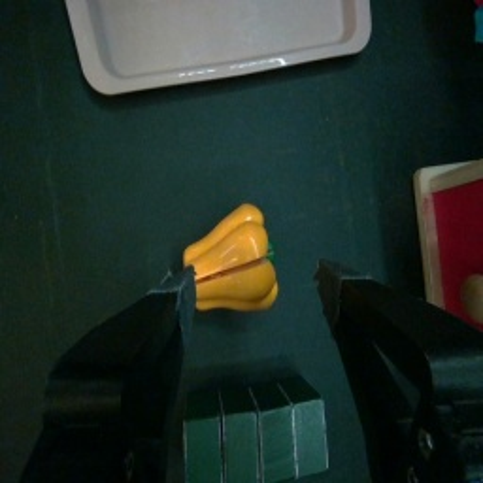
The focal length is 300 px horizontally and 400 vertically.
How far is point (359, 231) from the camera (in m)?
0.24
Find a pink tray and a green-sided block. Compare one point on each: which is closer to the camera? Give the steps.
Pink tray: pixel (217, 38), depth ~ 23.3 cm
Green-sided block: pixel (255, 438), depth ~ 18.8 cm
Depths: 18.8 < 23.3
Closer: green-sided block
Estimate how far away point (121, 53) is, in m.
0.22
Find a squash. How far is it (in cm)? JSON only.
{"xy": [234, 259], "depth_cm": 19.5}
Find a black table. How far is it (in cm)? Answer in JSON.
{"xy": [114, 208], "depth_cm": 21.3}
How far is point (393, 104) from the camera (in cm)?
25.8
